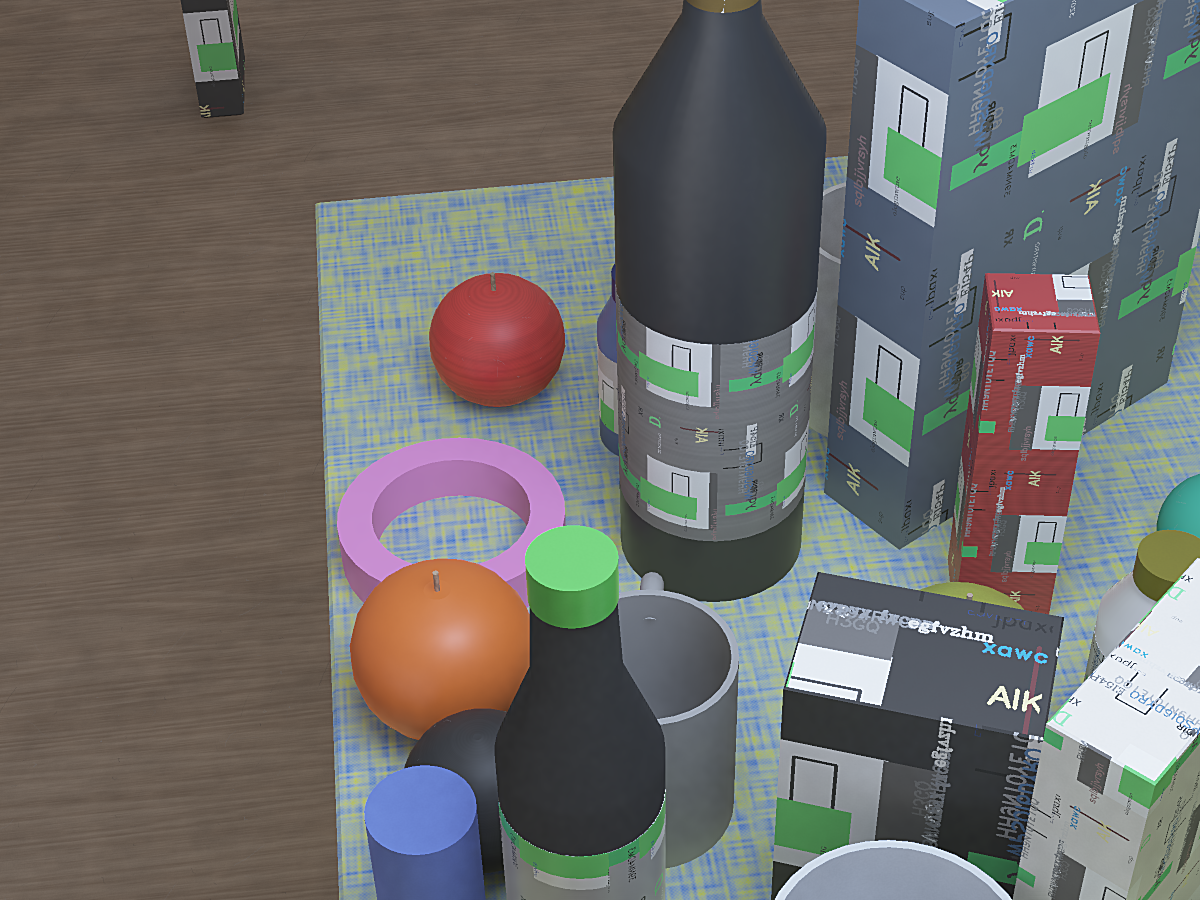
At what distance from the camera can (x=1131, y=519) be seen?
0.98 m

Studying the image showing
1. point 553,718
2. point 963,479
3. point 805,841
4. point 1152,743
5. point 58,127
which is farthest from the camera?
point 58,127

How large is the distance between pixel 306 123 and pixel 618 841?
1847 millimetres

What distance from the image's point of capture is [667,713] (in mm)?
873

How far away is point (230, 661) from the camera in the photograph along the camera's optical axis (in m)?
1.77

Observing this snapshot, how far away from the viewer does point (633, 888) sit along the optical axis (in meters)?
0.72

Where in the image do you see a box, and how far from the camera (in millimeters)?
[1023,433], 859 millimeters

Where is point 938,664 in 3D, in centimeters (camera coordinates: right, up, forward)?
(11.7, -7.4, 69.7)

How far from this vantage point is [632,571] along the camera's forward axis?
96.5cm

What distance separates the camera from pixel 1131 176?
92.7cm

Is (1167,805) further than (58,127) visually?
No

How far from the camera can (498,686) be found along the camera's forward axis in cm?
85.0

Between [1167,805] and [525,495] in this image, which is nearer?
[1167,805]

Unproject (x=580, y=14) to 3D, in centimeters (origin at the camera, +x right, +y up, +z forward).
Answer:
(-2.5, 56.6, 261.3)

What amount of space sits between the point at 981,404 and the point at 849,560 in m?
0.14

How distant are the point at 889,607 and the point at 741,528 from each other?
20.6cm

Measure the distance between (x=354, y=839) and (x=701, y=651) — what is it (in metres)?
0.17

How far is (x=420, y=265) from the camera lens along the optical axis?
1.15 m
